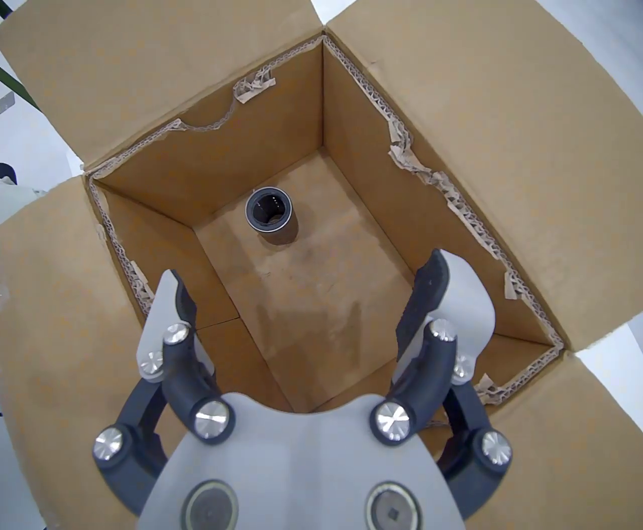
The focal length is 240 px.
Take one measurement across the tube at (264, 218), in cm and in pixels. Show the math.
Physical span ≈ 4.9 cm
Edges: (248, 223), (293, 210)
Apparent span = sqrt((293 - 248)^2 + (223 - 210)^2) = 47 px
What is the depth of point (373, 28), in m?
0.173
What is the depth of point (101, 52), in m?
0.159
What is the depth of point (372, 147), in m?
0.218
